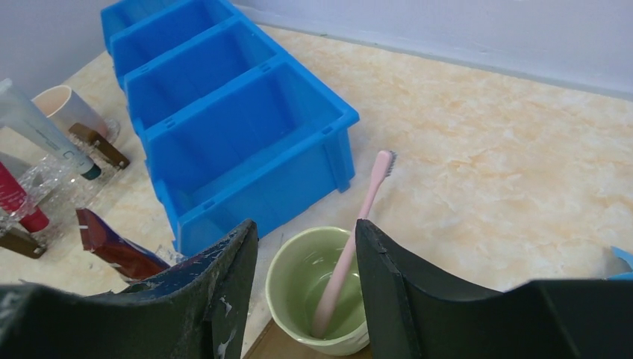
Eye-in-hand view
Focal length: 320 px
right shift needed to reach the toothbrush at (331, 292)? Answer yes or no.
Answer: Yes.
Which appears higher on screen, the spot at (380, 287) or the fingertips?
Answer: The fingertips.
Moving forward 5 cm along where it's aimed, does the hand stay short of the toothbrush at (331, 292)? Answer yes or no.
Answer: No.
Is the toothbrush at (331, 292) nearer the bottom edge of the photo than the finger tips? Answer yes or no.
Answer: Yes.
